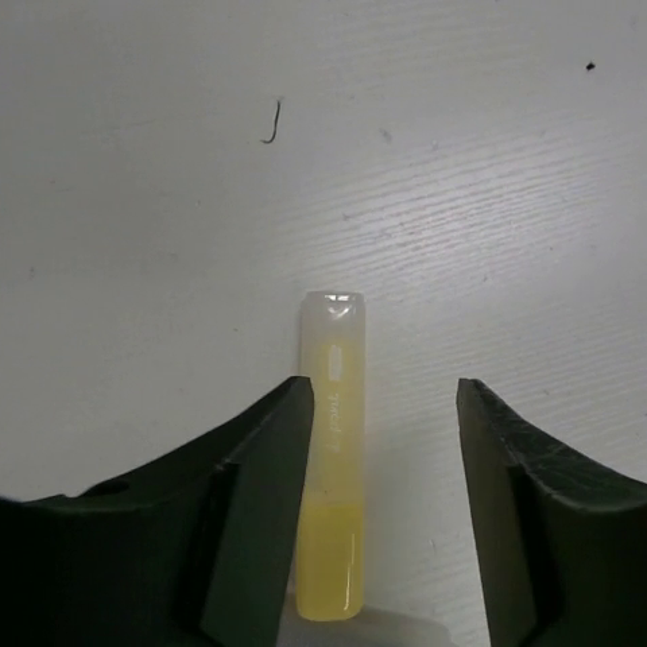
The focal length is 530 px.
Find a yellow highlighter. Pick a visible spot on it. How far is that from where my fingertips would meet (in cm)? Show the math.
Where the fingertips would meet: at (383, 388), depth ≈ 14.9 cm
Yellow highlighter: at (334, 460), depth ≈ 19.1 cm
Ahead = object depth - fingertip depth = 19.1 - 14.9 = 4.2 cm
Right of the fingertips ≈ -1.9 cm
Down from the fingertips ≈ 3.1 cm
Total distance = sqrt(ahead^2 + right^2 + down^2) = sqrt(4.2^2 + (-1.9)^2 + 3.1^2) = 5.6 cm
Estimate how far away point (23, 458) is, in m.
0.189
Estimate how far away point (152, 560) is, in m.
0.056
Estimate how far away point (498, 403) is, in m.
0.119
